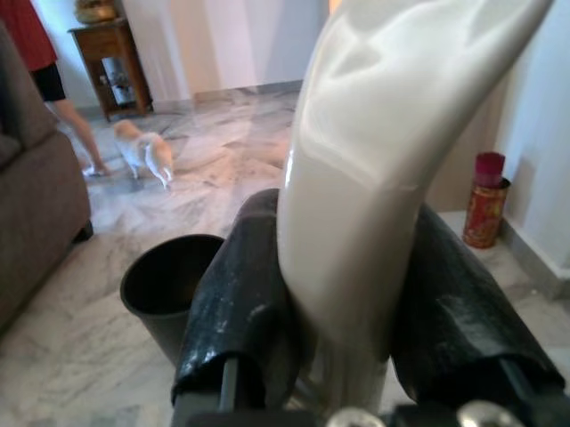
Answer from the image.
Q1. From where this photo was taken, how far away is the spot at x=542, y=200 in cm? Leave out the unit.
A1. 100.4

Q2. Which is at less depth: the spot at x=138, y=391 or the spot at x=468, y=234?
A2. spot at x=138, y=391

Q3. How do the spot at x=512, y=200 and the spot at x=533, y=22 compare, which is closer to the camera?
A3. spot at x=533, y=22

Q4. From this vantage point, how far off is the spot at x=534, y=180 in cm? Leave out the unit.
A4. 102.6

